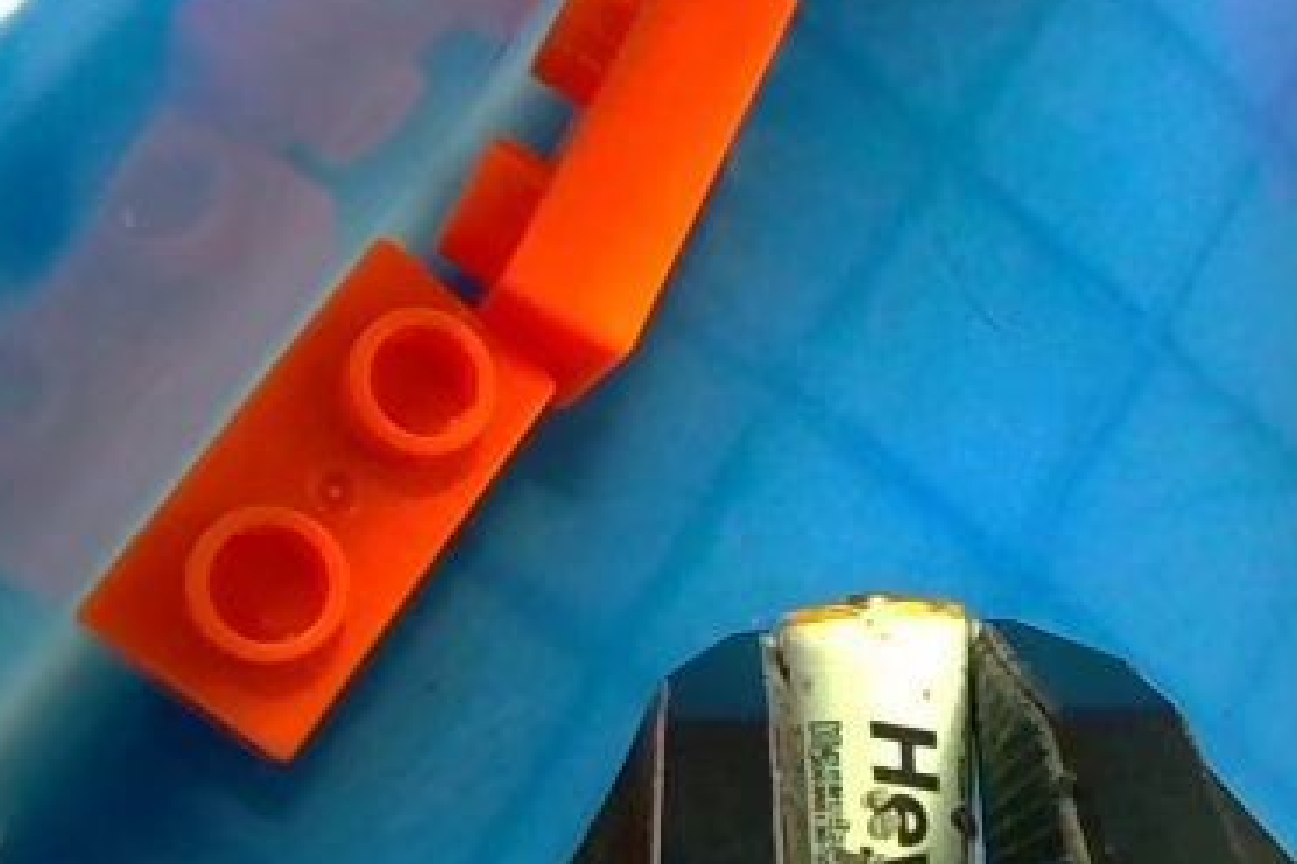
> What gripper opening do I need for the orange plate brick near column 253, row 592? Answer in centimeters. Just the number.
1.6
